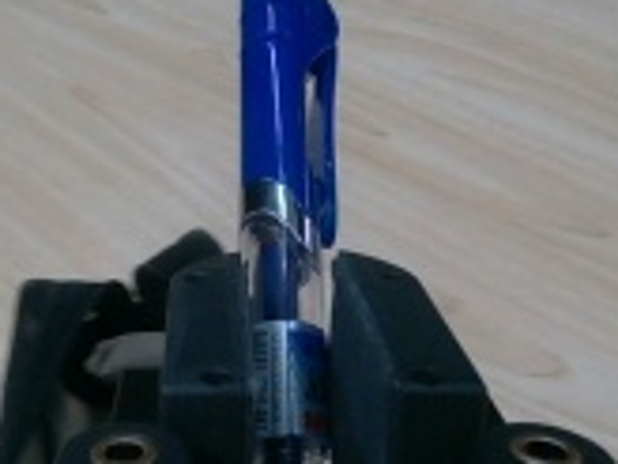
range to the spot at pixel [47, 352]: 0.211 m
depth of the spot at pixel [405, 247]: 0.322 m
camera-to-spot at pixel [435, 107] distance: 0.376 m
